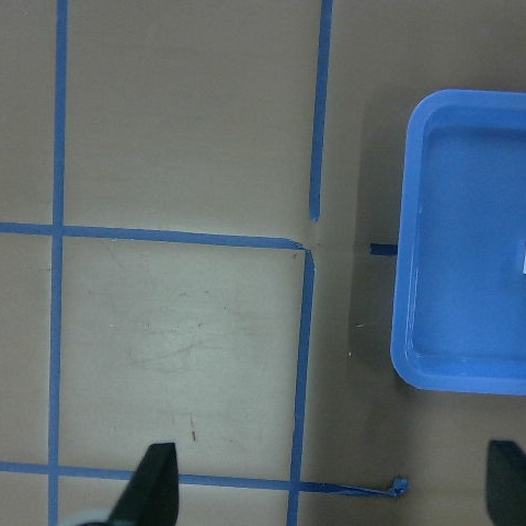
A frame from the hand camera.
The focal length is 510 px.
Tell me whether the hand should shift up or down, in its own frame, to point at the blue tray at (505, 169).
In the gripper's own frame, the vertical direction toward the blue tray at (505, 169) is up.
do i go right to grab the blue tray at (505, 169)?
yes
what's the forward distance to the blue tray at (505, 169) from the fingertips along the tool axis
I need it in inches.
The axial distance from the jaws to the blue tray at (505, 169) is 12.9 in.
